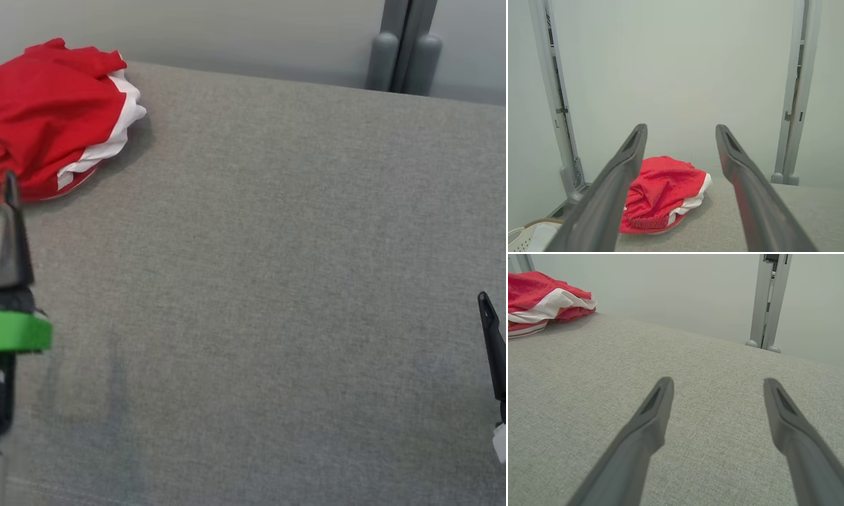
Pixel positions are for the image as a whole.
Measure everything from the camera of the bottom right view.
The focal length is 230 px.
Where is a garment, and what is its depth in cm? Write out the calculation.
Pixel: (516, 303)
Endpoints: (523, 272), (524, 335)
Apparent size = √((524 - 523)² + (335 - 272)²) = 63 px
Actual size ≈ 10.7 cm
Depth = focal length · actual size / apparent size = 230 · 10.7 / 63 = 39.1 cm
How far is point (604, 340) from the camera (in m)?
0.391
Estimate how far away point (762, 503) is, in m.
0.171
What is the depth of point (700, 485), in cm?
18.1
